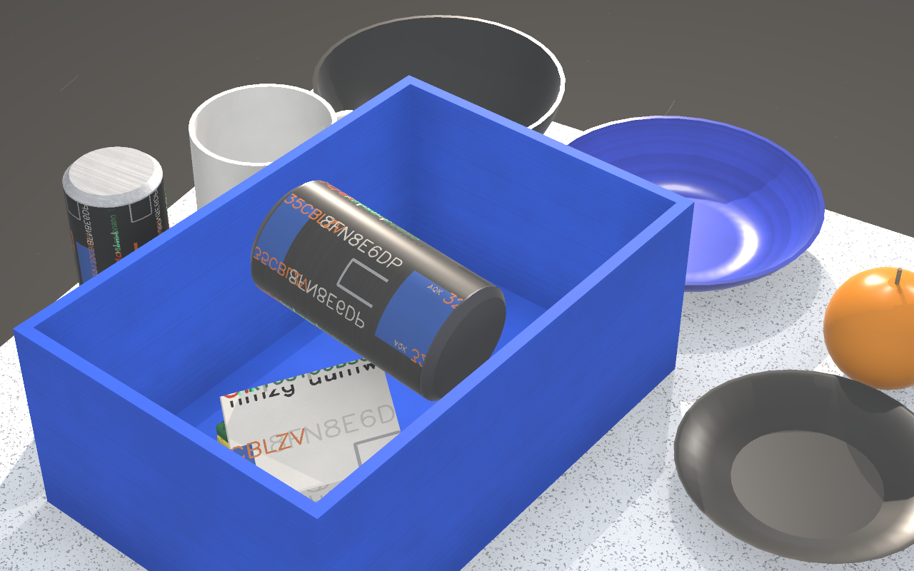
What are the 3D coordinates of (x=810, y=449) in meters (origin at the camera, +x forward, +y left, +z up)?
(0.948, -0.194, -0.090)

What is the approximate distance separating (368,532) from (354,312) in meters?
0.119

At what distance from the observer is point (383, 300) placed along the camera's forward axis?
844mm

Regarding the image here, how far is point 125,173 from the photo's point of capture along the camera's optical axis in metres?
0.921

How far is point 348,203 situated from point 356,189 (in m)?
0.136

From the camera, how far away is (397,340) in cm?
84.1

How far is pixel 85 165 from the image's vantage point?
0.926 metres

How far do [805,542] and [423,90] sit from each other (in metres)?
0.340

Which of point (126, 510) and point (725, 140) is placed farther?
point (725, 140)

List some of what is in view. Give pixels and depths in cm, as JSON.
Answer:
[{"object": "box", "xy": [313, 425], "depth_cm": 87.0}, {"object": "plate", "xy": [802, 465], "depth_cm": 93.8}]

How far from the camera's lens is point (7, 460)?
94.2 centimetres

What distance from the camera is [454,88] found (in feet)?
3.971

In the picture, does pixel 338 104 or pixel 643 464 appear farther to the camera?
pixel 338 104

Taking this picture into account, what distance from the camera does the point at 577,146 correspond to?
3.698 feet

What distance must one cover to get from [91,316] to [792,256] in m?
0.417

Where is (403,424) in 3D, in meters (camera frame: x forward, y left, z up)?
(0.962, 0.030, -0.077)

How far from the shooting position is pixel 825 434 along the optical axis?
3.141 feet

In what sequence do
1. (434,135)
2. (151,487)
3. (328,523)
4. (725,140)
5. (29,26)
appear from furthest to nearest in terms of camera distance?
(29,26) → (725,140) → (434,135) → (151,487) → (328,523)
